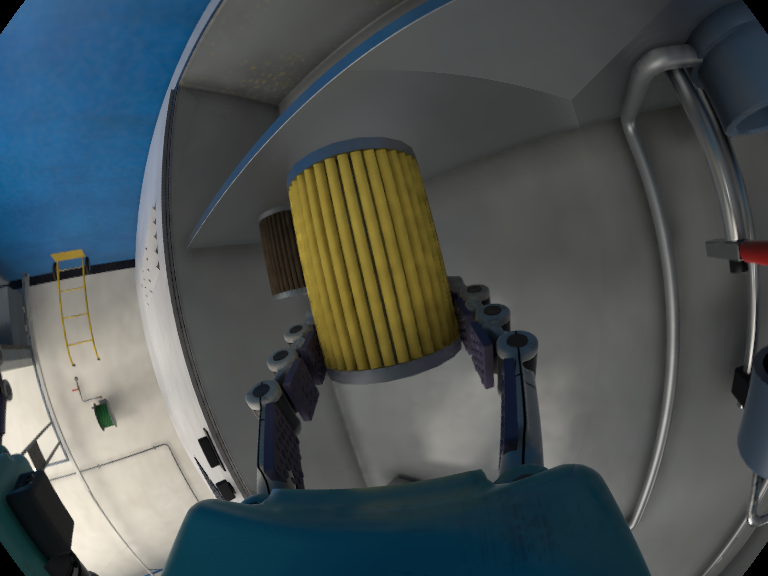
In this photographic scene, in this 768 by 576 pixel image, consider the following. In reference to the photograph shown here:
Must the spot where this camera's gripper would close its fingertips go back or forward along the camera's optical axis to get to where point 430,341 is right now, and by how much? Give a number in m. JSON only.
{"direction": "back", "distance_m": 0.040}

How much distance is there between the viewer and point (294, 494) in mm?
43

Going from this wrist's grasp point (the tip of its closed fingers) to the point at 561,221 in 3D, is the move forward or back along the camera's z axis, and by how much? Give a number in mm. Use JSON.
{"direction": "forward", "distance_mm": 85}

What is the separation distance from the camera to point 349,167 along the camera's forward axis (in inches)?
4.12

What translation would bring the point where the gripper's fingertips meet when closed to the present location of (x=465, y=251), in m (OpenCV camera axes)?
(0.091, -0.060, 0.155)

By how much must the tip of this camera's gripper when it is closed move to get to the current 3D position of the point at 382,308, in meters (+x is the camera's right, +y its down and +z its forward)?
(-0.003, -0.010, -0.044)

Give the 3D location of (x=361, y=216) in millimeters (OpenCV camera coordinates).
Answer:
(-9, -29, 108)

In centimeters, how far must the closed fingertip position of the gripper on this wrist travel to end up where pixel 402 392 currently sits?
28.0

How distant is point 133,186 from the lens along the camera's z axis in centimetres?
127.6

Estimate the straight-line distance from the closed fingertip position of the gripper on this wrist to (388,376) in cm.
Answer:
4.7

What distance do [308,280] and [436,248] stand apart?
60 millimetres

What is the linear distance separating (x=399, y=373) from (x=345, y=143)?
0.315 ft

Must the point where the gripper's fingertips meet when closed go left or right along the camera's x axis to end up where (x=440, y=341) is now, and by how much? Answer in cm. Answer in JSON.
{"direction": "right", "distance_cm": 2.1}

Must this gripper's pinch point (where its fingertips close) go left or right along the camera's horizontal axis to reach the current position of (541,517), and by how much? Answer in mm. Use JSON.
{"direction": "right", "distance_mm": 20}

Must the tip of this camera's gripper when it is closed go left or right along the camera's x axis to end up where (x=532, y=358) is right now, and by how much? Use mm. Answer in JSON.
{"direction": "right", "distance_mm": 47}

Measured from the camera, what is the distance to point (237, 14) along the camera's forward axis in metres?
0.218

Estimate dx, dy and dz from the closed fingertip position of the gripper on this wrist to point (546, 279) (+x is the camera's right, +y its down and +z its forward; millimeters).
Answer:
(166, -27, 104)

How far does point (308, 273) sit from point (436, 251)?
58 mm

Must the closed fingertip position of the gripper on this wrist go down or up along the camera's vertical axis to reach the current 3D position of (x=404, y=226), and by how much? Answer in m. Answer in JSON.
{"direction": "up", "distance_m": 0.043}

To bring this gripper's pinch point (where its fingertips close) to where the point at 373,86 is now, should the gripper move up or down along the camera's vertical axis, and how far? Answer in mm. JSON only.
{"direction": "up", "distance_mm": 132}
